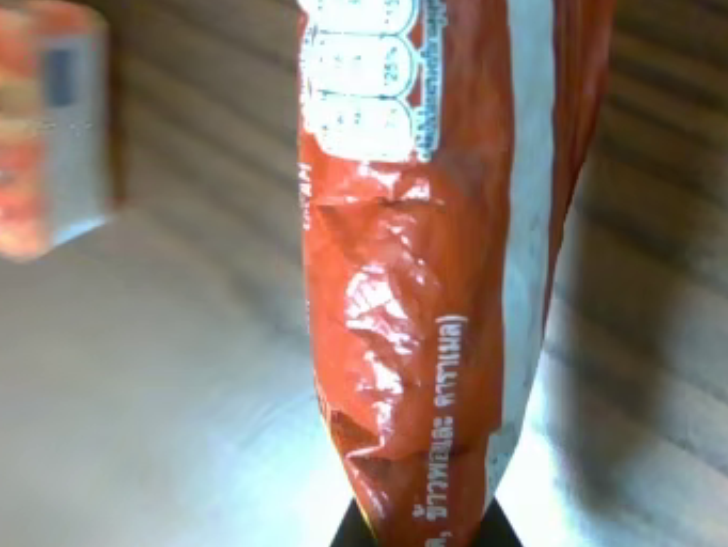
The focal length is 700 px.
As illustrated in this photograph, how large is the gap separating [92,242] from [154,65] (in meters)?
0.054

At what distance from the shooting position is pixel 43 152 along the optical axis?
5.93 inches

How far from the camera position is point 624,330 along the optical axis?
13.1cm

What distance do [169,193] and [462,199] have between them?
0.121m

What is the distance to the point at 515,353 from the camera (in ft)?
0.229

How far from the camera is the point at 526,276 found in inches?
2.72

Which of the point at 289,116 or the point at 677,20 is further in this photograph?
the point at 289,116

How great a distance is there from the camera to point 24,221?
0.155 meters

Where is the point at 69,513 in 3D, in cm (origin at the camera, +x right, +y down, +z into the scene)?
(-9.9, 8.1, 23.9)

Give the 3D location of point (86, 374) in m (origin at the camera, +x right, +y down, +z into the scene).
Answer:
(-0.081, 0.030, 0.208)

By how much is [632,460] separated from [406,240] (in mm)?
104

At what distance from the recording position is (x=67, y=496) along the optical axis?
0.772 ft

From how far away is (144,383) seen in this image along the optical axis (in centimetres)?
19.8

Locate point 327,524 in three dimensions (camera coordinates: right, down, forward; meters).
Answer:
(-0.009, 0.067, 0.187)

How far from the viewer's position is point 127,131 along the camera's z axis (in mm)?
167

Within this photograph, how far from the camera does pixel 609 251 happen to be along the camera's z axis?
0.418 ft

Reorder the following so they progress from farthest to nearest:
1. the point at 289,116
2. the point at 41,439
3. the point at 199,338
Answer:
the point at 41,439, the point at 199,338, the point at 289,116

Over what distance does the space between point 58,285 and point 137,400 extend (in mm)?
39

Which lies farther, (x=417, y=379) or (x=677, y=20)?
(x=677, y=20)

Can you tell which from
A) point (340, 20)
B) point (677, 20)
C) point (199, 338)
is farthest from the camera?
point (199, 338)

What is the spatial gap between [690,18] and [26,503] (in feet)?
0.825

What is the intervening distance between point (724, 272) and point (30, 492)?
0.756 feet

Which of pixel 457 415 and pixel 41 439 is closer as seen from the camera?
pixel 457 415
